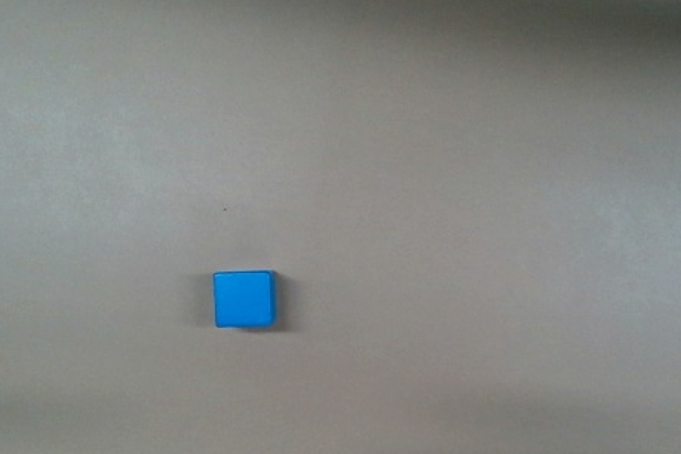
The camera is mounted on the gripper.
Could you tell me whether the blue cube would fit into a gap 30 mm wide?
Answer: Nope.
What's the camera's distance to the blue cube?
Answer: 507 mm.
